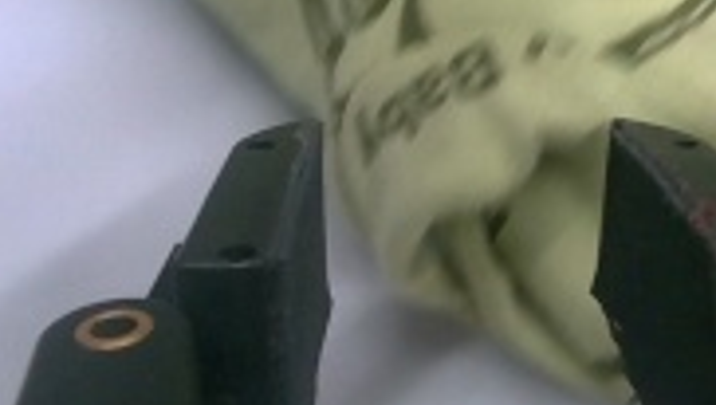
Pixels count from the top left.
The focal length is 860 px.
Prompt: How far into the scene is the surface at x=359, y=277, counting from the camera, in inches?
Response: 5.5

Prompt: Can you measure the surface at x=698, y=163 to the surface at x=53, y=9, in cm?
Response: 10.7

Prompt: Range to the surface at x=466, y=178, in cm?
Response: 10.4

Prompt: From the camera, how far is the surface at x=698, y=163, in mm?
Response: 93

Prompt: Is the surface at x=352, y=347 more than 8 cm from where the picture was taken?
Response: Yes.

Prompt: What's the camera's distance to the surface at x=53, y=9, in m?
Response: 0.147

